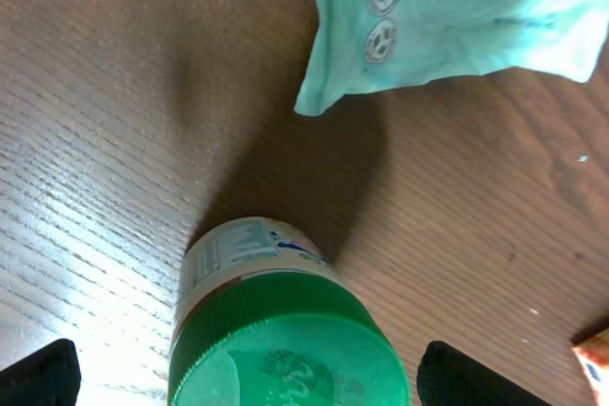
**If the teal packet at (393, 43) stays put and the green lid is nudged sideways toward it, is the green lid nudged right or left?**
right

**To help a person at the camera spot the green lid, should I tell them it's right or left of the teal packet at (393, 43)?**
left

